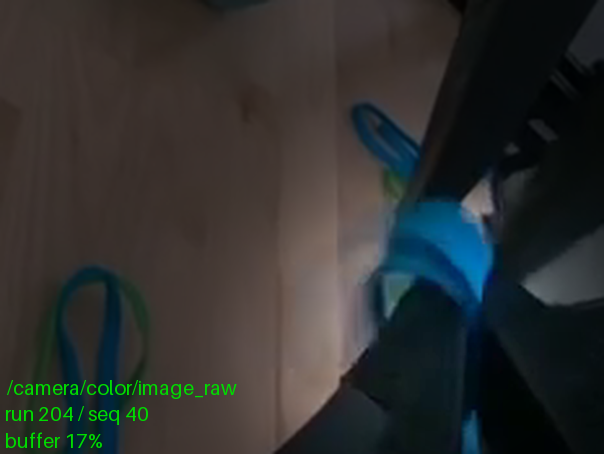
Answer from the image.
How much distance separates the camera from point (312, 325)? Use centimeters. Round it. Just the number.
41
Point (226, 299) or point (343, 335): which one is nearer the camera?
point (226, 299)
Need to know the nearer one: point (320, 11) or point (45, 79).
point (45, 79)
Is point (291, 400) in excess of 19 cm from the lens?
Yes.
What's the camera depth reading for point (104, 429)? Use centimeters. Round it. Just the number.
30
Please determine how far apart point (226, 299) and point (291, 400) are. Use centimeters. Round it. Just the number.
6
